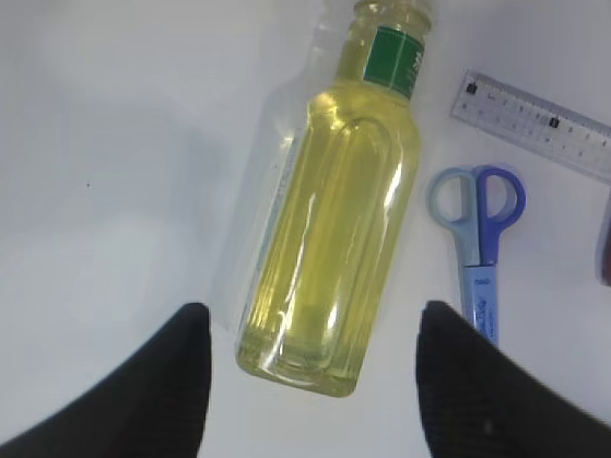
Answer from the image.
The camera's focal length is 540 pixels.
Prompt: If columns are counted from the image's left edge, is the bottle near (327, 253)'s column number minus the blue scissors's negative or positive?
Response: Negative

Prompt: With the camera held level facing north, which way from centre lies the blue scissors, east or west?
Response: East

